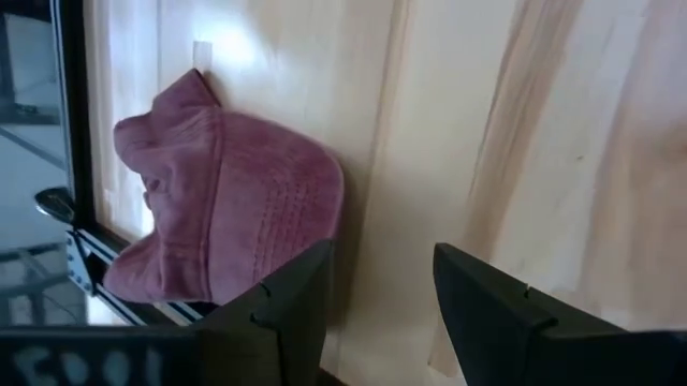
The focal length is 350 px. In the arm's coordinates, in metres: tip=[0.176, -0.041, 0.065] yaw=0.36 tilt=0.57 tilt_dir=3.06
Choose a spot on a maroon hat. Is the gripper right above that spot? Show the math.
Maroon hat: pixel (244, 180)
Going straight down, the gripper lands at: (442, 218)
Offset right in the picture ≈ -0.106 m
Offset up in the picture ≈ 0.017 m
Picture right, in the arm's axes = (cos(yaw), sin(yaw)) = (cos(0.36), sin(0.36)) = (0.936, 0.352)
Picture up, in the arm's axes = (-sin(yaw), cos(yaw)) = (-0.352, 0.936)
Move = offset right * picture right + offset up * picture up = -0.106 * (0.936, 0.352) + 0.017 * (-0.352, 0.936) = (-0.105, -0.021) m
Goal = tip + move = (0.176, -0.041) + (-0.105, -0.021) = (0.071, -0.062) m
Distance to move = sqrt((-0.105)^2 + (-0.021)^2) = 0.107 m
Lined up (within 0.02 m)? 0.107 >= 0.02, so no
